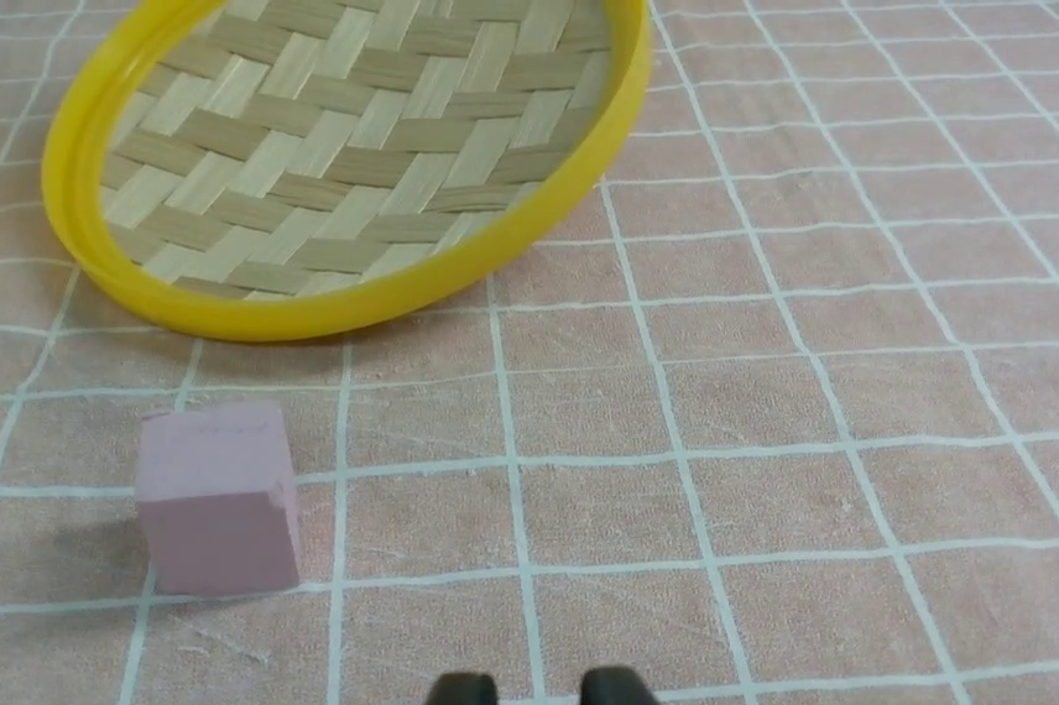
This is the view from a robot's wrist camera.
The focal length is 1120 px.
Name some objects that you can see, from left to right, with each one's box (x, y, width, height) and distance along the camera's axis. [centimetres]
- yellow woven bamboo basket: [43, 0, 607, 341]; 42.0 cm
- pink cube: [135, 402, 164, 194]; 26.0 cm

